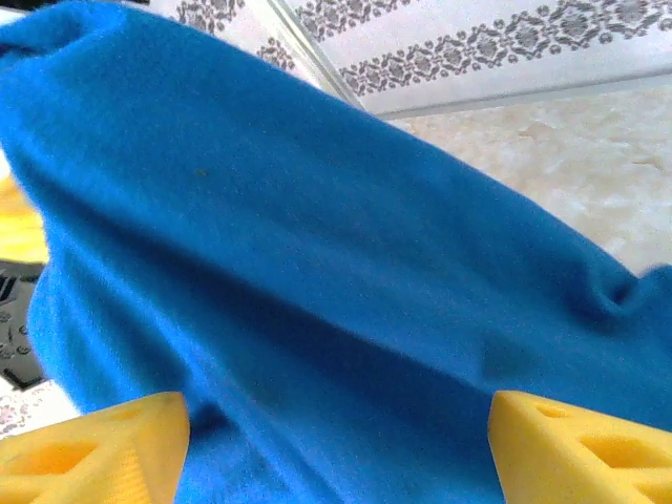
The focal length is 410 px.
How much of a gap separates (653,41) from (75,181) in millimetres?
616

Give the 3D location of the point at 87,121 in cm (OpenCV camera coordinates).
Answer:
(-5.1, -2.8, 8.4)

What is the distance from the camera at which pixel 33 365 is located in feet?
0.748

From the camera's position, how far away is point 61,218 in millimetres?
87

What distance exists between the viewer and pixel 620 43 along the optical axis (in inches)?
19.36

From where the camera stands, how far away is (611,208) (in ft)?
1.371

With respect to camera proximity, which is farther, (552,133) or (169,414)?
(552,133)

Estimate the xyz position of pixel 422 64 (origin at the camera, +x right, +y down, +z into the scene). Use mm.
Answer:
(144, -321, 687)

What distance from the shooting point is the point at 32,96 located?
8.1cm

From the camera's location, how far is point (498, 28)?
22.12 inches

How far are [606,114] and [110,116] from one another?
561 millimetres

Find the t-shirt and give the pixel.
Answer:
(315,263)

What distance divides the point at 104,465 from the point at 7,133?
6.5 cm

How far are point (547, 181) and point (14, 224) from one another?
51.3cm

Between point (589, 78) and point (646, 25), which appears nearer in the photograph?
point (646, 25)

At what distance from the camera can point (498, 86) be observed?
63.8cm

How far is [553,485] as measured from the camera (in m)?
0.068

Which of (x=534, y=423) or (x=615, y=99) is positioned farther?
(x=615, y=99)
